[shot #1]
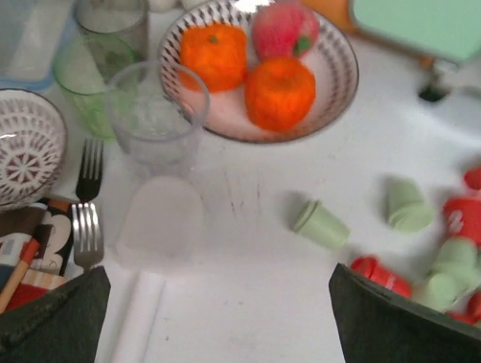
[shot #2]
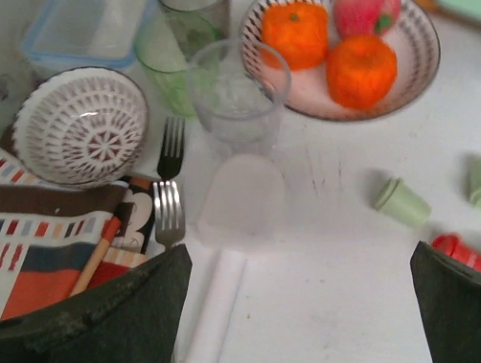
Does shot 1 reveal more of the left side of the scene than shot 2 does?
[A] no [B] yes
A
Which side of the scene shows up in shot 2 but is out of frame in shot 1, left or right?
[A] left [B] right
A
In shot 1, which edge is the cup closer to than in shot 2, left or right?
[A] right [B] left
B
